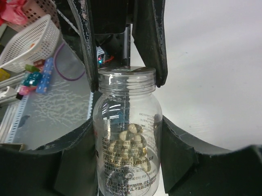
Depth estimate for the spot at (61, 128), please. 51.4 cm.
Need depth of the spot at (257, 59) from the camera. 35.9 cm.
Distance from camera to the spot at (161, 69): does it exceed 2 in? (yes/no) Yes.
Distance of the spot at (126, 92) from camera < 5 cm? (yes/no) No.
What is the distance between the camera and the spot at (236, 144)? 30.6 cm.
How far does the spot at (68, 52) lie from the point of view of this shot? 70.6 cm.
